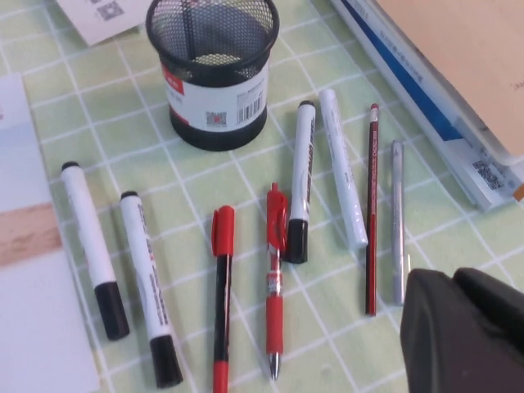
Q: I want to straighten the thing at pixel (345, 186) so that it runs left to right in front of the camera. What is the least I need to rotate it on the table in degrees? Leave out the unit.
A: 83
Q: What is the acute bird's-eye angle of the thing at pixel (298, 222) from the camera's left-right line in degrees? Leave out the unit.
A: 85
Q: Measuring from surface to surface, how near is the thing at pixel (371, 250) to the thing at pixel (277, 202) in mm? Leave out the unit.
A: 58
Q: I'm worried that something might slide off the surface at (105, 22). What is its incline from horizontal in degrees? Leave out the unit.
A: 1
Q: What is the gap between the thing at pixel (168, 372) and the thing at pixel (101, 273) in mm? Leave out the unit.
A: 10
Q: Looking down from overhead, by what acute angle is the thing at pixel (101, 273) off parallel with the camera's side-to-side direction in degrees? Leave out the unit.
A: 67
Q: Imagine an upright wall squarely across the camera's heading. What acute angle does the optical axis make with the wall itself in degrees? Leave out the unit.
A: 29
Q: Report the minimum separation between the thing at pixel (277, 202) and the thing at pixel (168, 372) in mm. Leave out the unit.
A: 55
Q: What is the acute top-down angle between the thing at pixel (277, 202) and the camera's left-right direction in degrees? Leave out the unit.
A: 89
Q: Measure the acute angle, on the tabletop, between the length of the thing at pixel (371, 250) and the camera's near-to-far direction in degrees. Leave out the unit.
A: 3
